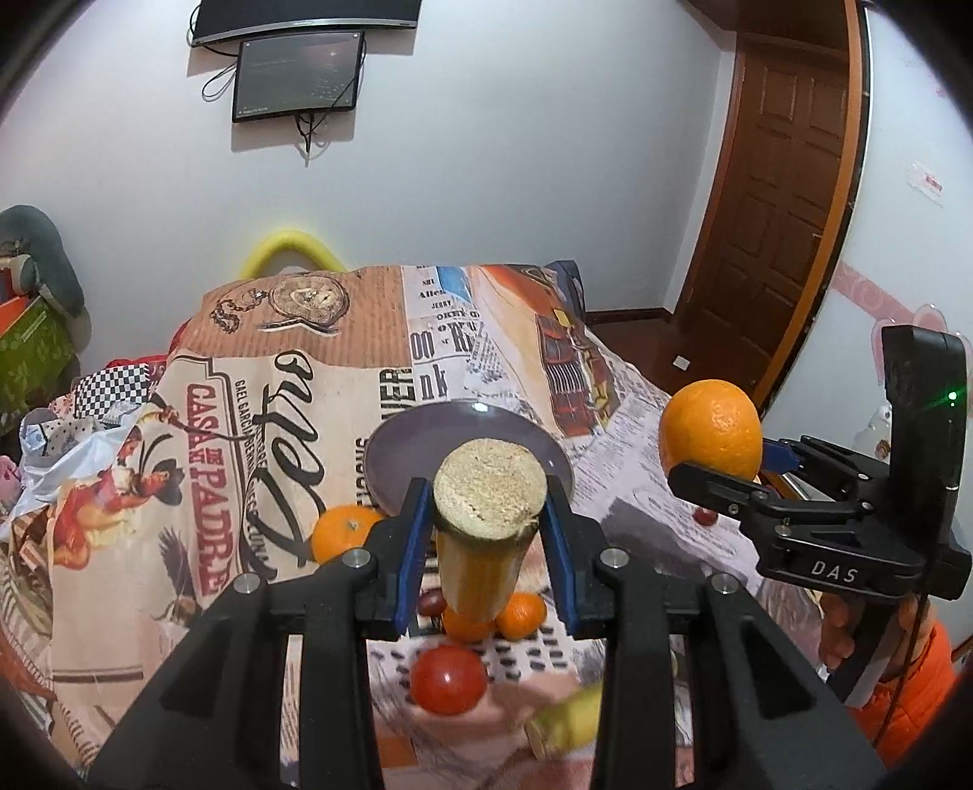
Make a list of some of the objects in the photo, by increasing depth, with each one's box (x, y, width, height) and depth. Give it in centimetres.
- red tomato: [410, 645, 78, 71]; 16.3 cm
- red grape: [417, 588, 30, 29]; 22.6 cm
- gray plate: [364, 400, 209, 115]; 35.6 cm
- yellow foam tube: [241, 230, 106, 49]; 106.6 cm

